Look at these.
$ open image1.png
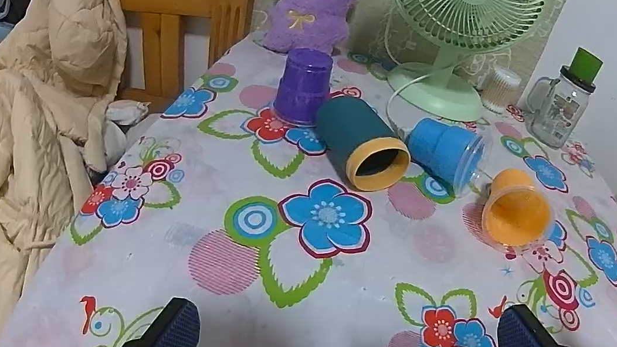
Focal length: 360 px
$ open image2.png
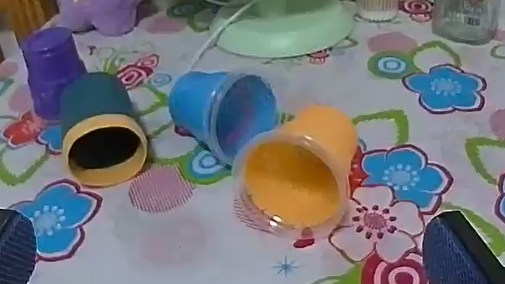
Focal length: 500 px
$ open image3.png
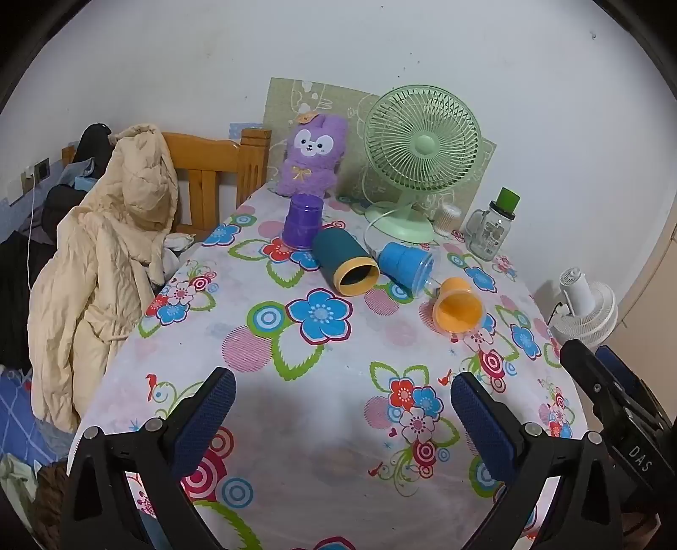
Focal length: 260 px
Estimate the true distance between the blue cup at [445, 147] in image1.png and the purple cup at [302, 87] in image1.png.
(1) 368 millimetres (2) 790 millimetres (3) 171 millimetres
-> 3
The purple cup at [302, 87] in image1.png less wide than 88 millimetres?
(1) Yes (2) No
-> 1
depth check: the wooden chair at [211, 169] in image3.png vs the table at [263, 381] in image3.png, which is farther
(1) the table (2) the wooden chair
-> 2
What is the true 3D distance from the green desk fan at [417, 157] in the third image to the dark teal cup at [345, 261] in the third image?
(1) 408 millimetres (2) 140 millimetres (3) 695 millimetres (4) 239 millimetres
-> 4
